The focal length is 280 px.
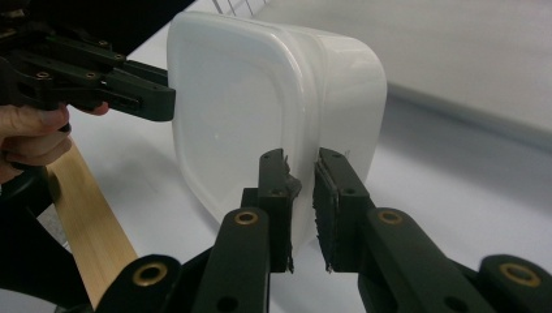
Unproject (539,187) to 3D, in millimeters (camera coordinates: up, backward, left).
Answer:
(-18, -167, -157)

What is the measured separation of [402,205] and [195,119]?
0.148 m

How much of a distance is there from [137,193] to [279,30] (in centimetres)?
23.8

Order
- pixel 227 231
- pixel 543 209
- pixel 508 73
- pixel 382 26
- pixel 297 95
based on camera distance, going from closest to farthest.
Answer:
1. pixel 227 231
2. pixel 297 95
3. pixel 543 209
4. pixel 508 73
5. pixel 382 26

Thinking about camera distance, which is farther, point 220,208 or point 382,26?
point 382,26

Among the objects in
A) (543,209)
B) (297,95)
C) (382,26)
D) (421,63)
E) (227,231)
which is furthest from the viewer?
(382,26)

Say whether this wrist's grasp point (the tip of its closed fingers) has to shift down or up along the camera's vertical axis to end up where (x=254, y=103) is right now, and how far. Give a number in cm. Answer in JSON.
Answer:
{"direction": "up", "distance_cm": 3.0}

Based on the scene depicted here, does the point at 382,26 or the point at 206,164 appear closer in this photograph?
the point at 206,164

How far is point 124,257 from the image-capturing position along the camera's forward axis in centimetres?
26.3

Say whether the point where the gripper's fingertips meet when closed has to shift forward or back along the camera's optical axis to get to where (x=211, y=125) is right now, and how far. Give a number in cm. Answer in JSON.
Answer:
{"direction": "forward", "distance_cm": 6.2}

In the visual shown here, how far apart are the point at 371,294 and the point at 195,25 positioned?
151mm

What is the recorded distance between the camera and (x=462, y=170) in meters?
0.187

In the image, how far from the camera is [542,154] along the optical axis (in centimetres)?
17.6

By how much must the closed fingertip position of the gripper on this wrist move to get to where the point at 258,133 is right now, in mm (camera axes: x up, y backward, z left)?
(17, -23, 17)

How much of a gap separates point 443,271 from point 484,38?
242 millimetres

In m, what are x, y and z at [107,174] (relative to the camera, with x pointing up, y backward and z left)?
(-0.020, -0.308, 0.184)

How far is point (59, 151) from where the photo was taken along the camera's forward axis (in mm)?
215

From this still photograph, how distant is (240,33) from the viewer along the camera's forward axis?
0.119m

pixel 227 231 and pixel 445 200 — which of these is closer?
pixel 227 231

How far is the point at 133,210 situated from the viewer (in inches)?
10.51

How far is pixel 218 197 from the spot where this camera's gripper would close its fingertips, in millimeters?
95

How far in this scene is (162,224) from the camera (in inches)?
9.72

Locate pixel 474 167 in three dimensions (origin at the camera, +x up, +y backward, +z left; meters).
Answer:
(-0.008, -0.185, -0.131)

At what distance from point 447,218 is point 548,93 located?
10.4 cm

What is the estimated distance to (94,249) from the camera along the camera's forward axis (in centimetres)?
28.4

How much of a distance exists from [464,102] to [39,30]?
0.939ft

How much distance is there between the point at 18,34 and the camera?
171 mm
